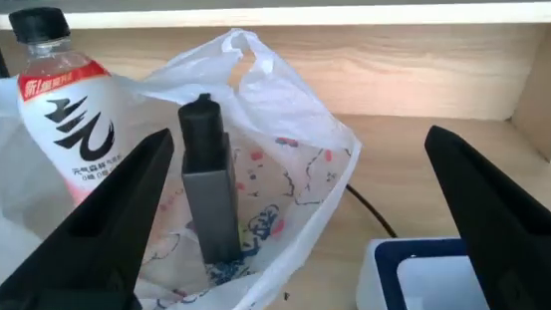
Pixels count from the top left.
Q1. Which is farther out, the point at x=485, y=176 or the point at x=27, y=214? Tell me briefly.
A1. I'd go with the point at x=27, y=214.

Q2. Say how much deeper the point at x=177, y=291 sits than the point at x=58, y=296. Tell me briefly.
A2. by 8.5 in

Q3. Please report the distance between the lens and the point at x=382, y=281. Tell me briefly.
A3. 8.2 in or so.

